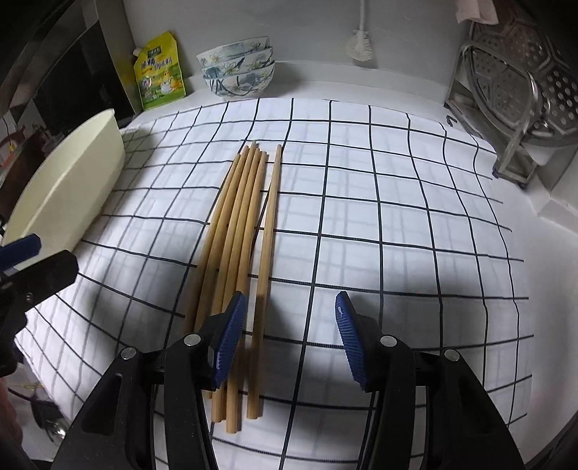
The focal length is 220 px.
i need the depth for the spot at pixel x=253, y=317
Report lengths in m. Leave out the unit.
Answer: 0.135
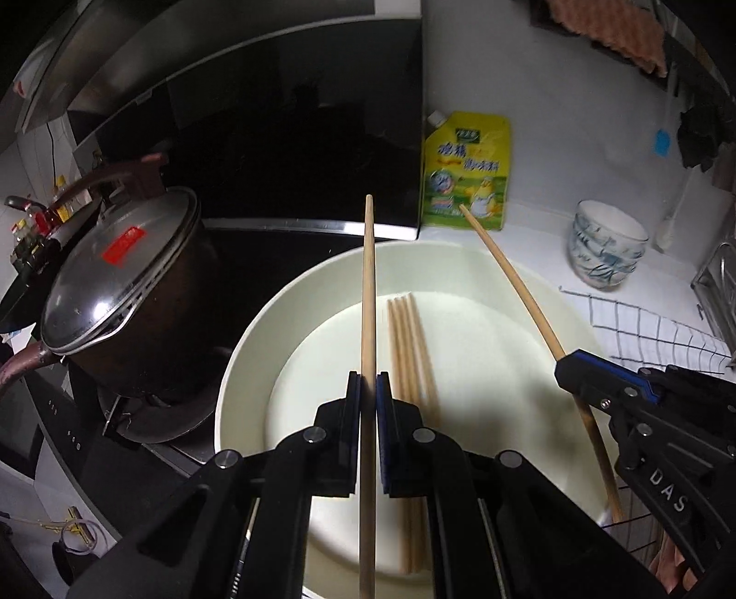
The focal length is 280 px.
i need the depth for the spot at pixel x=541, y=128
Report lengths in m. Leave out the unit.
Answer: 0.290
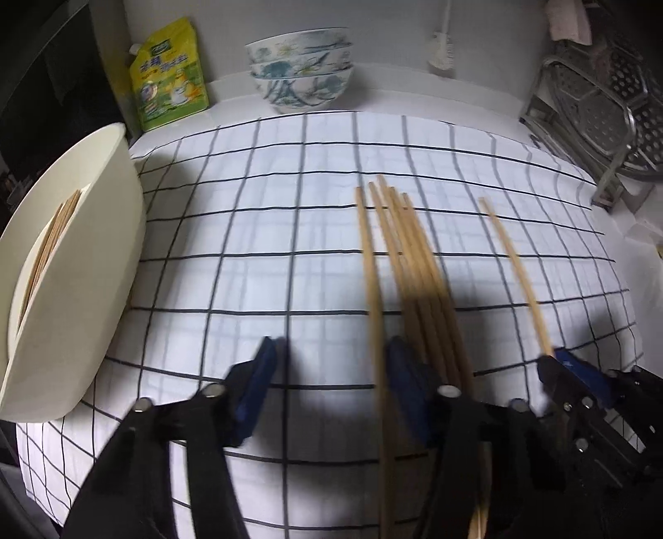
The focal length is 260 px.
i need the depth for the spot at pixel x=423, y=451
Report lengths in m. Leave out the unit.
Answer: 0.099
